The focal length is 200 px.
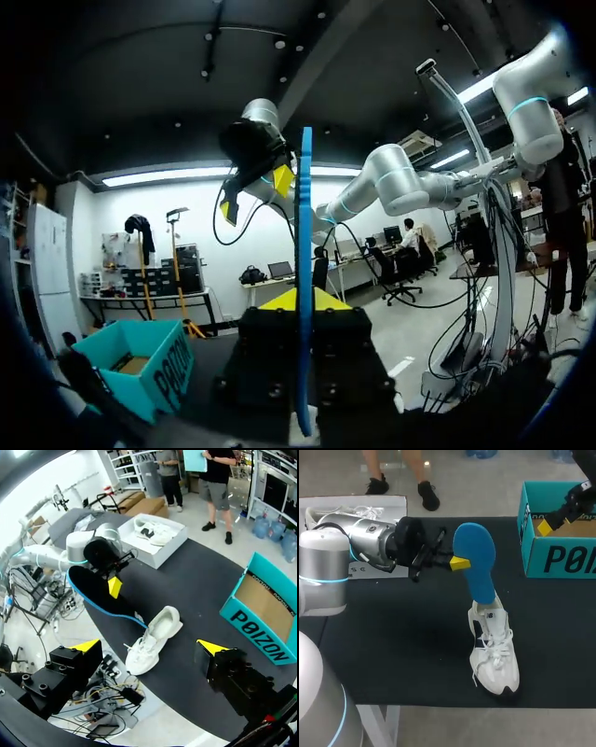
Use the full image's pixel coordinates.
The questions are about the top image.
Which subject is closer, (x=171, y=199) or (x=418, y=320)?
(x=418, y=320)

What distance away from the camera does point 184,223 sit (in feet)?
9.241

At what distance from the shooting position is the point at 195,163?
2784 mm

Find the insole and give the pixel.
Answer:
[305,280]

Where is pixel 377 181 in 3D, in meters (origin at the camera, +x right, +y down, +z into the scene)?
(0.194, -0.100, 0.482)

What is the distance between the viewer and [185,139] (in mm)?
2862

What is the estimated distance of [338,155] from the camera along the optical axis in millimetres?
4122

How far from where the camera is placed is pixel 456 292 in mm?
2040

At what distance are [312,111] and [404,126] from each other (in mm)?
2455

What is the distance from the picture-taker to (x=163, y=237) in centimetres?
260.3

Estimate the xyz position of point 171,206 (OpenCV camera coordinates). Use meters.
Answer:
(-2.197, -0.218, 2.778)

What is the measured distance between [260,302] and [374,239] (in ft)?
6.717

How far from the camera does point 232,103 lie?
260.0 cm

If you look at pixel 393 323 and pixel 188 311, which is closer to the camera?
pixel 393 323

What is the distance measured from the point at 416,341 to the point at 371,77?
3.734 m

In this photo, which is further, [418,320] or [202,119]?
[202,119]

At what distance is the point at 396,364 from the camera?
3.739ft

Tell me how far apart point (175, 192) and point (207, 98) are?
165.2 cm
